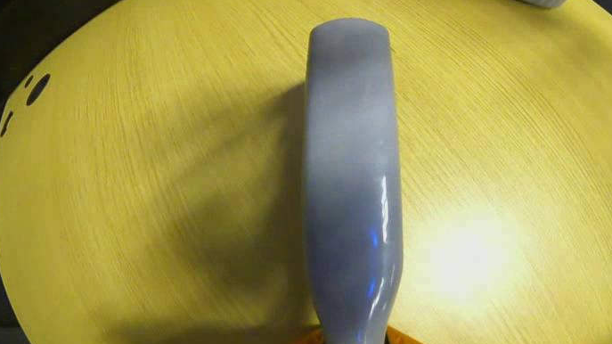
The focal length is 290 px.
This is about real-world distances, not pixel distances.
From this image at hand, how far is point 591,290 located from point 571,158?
0.376 feet

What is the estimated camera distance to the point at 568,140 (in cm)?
13.9

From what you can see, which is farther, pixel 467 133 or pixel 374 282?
pixel 467 133

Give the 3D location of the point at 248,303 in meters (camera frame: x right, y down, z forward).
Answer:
(-0.033, 0.078, 0.135)

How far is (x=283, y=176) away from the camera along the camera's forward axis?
147 mm

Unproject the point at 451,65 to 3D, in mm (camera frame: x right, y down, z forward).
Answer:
(92, -84, 161)

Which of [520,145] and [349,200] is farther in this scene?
[520,145]

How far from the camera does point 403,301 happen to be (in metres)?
0.129

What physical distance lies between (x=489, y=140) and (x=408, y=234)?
0.084 metres

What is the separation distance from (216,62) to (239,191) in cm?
10.2

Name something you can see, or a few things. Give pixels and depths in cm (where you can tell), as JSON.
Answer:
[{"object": "pale grey broom", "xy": [351, 190], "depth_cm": 7.9}, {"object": "yellow tabletop", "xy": [145, 190]}]

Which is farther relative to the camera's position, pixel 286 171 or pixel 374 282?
pixel 286 171

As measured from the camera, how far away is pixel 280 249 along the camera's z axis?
14.0 cm

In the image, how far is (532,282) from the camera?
0.120m

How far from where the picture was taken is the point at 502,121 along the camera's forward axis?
5.83 inches

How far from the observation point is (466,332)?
0.118 m

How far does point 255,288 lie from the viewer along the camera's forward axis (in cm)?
13.7

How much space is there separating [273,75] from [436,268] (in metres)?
0.158
